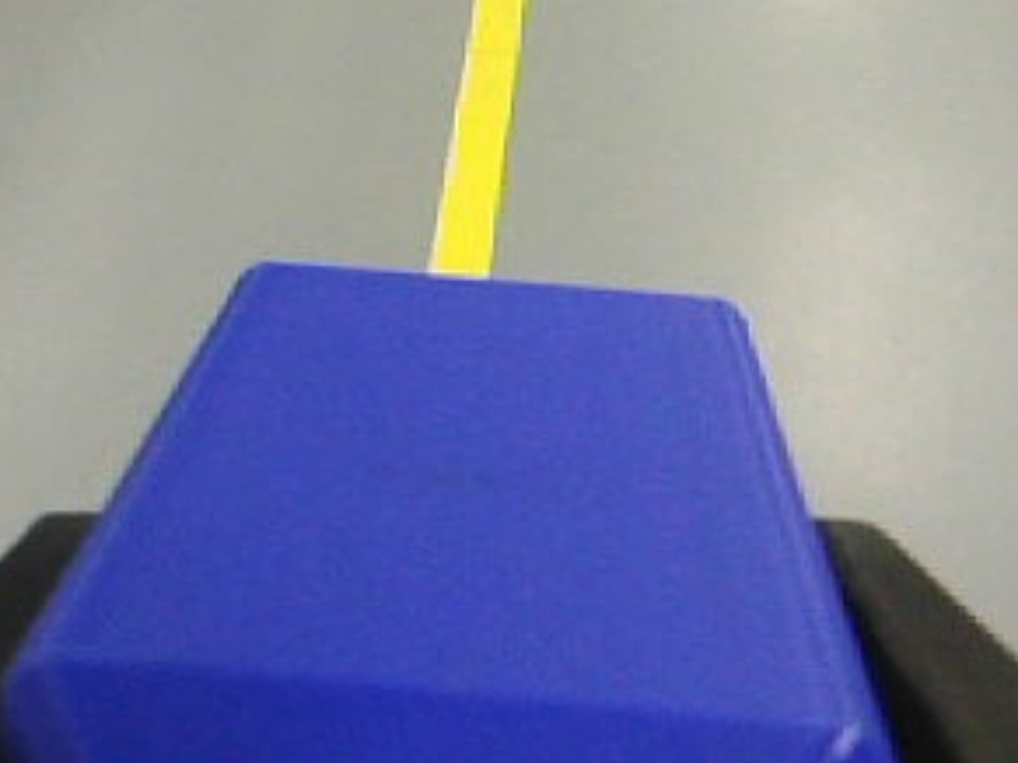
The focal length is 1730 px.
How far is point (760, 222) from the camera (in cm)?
165.0
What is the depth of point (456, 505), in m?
0.108
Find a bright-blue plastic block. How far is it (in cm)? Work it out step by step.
Position in the image: (446, 582)
Opposite edges: (5, 686), (872, 686)
Apparent size = 872 - 5 = 867 px
True size ≈ 4.6 cm
Depth = focal length · true size / apparent size = 1730 · 4.6 / 867 = 9.2 cm
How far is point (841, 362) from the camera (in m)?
1.511
